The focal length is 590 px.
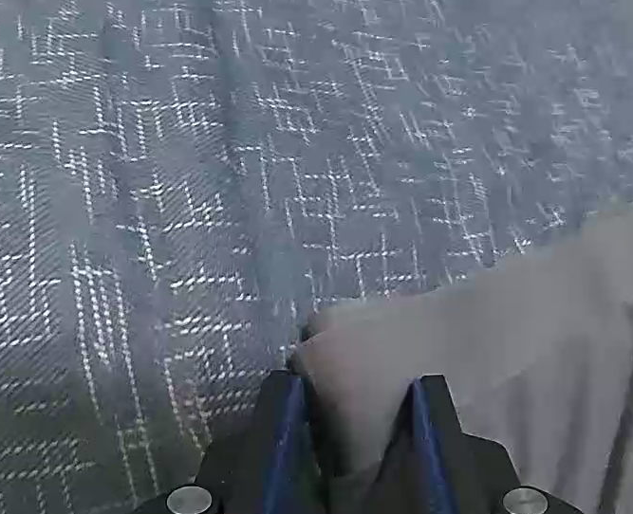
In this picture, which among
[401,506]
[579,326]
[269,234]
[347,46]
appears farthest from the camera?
[347,46]

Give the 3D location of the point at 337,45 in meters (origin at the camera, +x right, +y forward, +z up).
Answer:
(0.007, 0.193, 0.072)

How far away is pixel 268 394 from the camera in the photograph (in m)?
0.11

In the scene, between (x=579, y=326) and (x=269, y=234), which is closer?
(x=269, y=234)

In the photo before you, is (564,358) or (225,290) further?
(564,358)

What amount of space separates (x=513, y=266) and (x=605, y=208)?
0.10 metres

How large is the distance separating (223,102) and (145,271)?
57 millimetres

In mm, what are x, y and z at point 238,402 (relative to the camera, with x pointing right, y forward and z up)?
(-17, 124, -31)

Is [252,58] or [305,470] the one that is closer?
[305,470]

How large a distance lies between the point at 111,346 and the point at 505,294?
101mm

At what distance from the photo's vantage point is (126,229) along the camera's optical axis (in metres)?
0.13

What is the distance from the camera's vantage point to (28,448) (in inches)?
3.93

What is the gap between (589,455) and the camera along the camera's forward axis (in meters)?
0.16

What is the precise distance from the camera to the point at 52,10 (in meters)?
0.15

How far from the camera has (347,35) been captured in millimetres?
198

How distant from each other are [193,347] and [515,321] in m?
0.09

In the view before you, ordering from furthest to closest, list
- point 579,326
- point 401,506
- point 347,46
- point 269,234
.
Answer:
point 347,46 > point 579,326 > point 269,234 > point 401,506

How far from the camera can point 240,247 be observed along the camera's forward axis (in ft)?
0.46

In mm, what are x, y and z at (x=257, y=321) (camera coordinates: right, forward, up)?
(-14, 134, -15)

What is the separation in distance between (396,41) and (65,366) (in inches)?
6.49

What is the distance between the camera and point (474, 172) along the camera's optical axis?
195 mm

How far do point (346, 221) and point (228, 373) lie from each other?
56mm

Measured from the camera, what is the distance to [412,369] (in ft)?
0.42
